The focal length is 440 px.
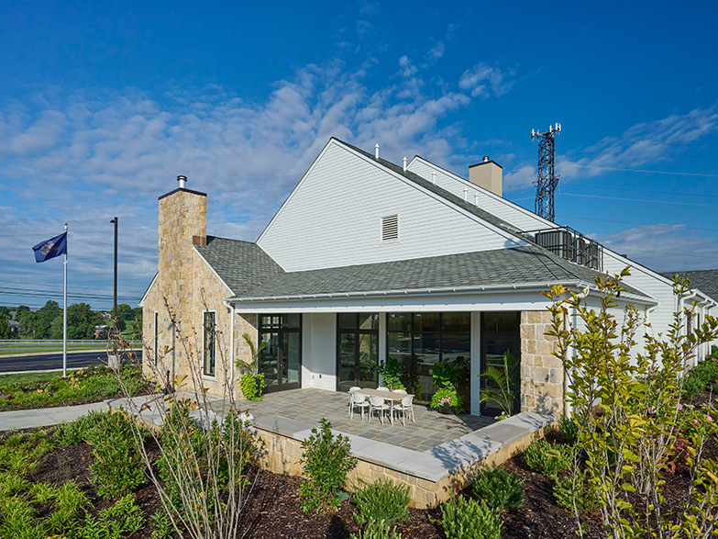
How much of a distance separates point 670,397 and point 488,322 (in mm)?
6358

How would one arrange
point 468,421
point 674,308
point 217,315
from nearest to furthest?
point 468,421 → point 217,315 → point 674,308

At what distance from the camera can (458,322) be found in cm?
1139

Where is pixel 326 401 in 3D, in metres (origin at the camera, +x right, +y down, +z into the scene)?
(-0.92, 3.75, 12.39)

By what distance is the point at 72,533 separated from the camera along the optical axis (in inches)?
195

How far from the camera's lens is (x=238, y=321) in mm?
13492

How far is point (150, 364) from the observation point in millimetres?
4244

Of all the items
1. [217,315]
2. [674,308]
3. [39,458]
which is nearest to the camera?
[39,458]

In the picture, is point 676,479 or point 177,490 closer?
point 177,490

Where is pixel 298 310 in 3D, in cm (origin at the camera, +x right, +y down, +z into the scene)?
(-174, 118, 1248)

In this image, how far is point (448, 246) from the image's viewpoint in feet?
41.4

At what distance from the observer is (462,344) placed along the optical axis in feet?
37.0

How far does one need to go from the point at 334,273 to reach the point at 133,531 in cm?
986

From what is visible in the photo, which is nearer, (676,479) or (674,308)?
(676,479)

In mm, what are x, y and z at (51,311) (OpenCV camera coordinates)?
(-46358, 6364, 64630)

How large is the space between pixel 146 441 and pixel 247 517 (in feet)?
14.5

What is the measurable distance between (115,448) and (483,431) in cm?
581

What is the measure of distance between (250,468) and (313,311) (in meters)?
5.41

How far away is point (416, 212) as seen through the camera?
1327 centimetres

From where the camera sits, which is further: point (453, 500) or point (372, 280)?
point (372, 280)

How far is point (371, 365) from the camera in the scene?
13.3m

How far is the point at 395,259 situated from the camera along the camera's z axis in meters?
13.6

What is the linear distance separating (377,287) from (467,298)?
2365mm
